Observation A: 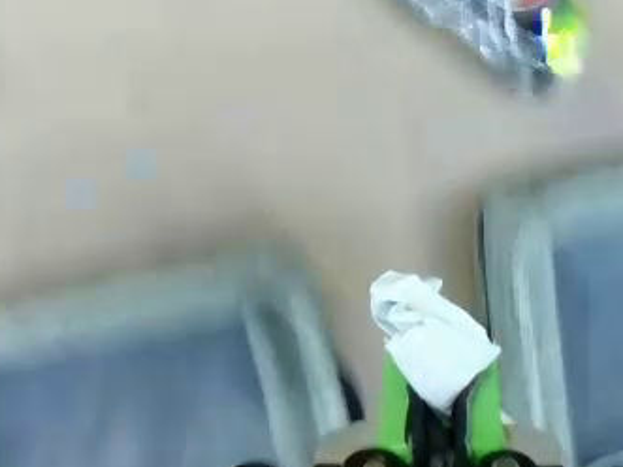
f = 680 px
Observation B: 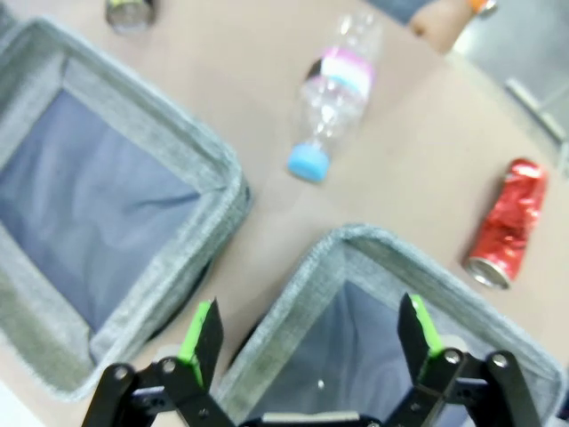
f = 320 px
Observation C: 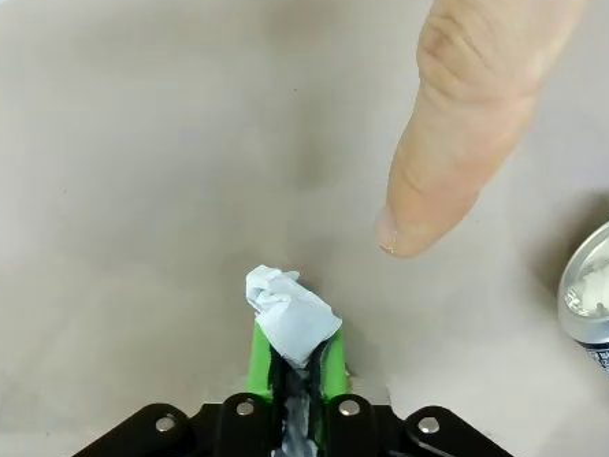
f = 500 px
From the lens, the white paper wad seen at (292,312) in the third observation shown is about one hundred thirty-eight millimetres away.
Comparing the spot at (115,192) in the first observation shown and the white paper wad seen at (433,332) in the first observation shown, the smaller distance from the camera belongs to the white paper wad seen at (433,332) in the first observation shown.
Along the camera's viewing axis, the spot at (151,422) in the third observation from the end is three hundred sixty millimetres out.
